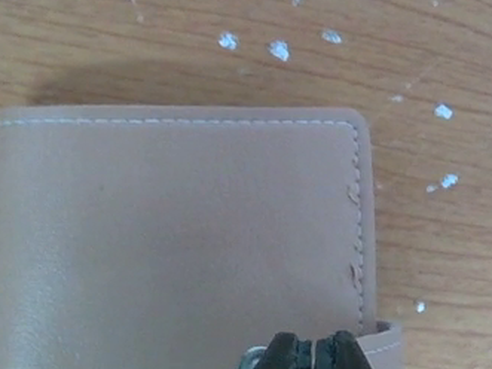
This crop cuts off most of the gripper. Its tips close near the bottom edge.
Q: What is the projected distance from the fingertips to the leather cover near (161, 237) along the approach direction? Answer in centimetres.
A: 2.2 centimetres
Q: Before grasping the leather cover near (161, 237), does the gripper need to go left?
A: Yes
